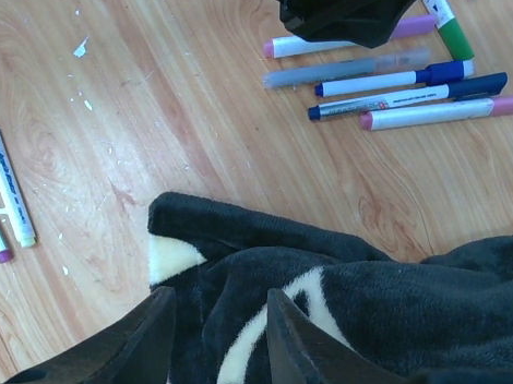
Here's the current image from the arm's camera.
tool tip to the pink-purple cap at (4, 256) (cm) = 23.6
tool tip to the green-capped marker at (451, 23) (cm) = 27.9
